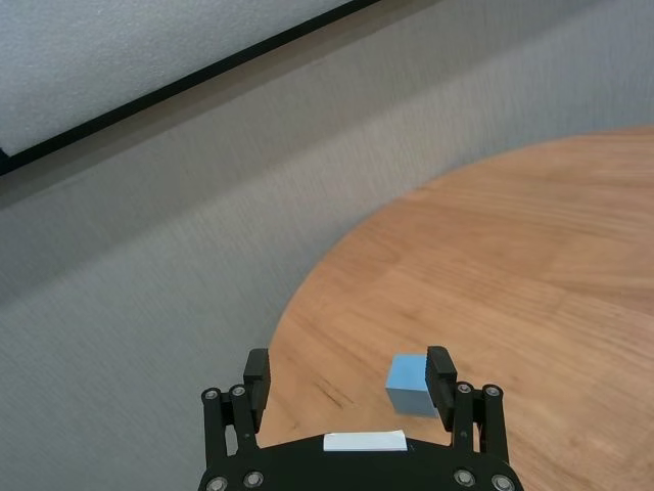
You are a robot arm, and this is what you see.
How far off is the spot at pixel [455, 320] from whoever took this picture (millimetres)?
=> That's 343 millimetres.
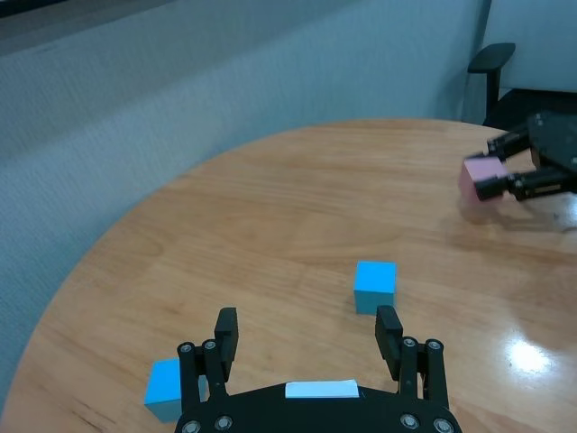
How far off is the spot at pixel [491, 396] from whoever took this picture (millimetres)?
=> That's 220 millimetres.
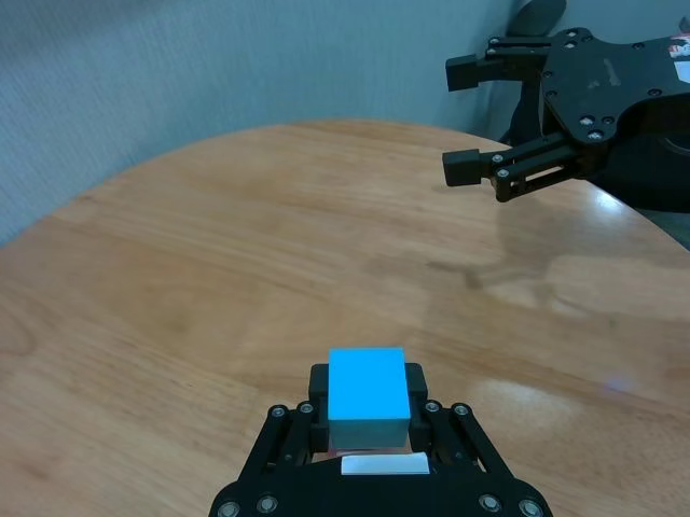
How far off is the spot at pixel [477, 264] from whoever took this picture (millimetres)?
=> That's 313 millimetres.
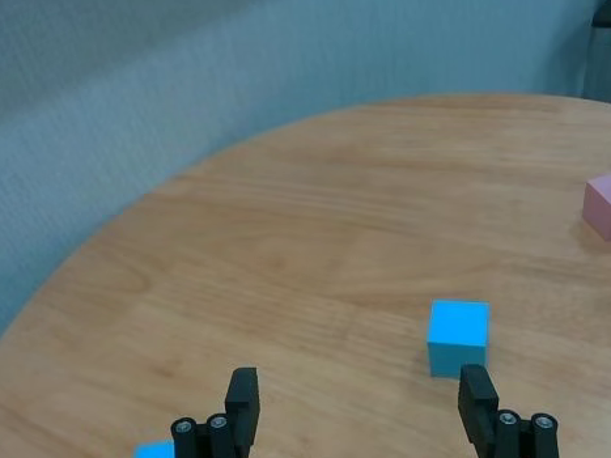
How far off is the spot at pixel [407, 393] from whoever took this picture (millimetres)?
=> That's 276 millimetres.
